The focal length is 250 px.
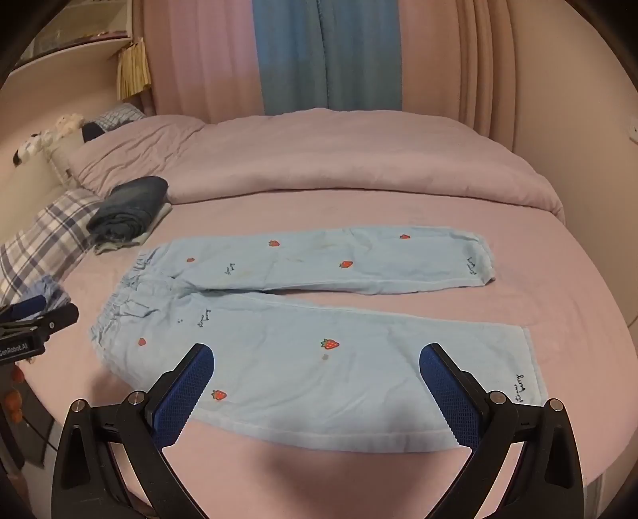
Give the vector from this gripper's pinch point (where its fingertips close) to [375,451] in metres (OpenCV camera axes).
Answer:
(0.050, 0.123, 0.043)

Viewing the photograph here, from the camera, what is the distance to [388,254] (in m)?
0.36

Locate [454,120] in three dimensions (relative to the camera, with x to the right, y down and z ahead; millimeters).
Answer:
(646, -727, 865)

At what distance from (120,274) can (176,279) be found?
0.21 meters

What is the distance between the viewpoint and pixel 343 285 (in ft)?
1.05

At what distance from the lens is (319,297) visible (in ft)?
1.04

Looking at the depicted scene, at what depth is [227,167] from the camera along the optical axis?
57.0 centimetres

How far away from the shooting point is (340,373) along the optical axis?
0.775 ft

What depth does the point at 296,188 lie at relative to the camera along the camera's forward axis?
1.853ft

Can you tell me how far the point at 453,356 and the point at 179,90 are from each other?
5.272 feet

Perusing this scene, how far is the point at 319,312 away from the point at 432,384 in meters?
0.21

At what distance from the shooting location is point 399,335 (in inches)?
10.32

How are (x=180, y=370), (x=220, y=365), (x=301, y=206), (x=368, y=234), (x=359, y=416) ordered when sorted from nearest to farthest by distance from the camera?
1. (x=180, y=370)
2. (x=359, y=416)
3. (x=220, y=365)
4. (x=368, y=234)
5. (x=301, y=206)

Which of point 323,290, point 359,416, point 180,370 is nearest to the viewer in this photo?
point 180,370

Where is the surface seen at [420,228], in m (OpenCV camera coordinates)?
(0.179, -0.078, 0.401)

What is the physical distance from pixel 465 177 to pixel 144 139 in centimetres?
117.0

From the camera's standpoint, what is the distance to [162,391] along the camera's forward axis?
0.215 feet

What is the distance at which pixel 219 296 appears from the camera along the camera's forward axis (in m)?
0.33

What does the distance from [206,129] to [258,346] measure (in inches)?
45.63

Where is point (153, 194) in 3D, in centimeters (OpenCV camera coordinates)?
(-43.6, -20.8, 51.6)

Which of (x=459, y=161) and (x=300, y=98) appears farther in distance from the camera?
(x=300, y=98)

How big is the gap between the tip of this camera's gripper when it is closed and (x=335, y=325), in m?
0.16

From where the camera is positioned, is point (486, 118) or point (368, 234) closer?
point (368, 234)

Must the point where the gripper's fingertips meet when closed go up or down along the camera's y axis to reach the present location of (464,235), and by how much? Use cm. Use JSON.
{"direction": "up", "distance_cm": 10.1}

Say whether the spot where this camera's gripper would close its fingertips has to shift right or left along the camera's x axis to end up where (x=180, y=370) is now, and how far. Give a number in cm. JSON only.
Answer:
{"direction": "left", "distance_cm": 5.5}

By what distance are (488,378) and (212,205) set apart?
65.3cm

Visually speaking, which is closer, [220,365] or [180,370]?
[180,370]
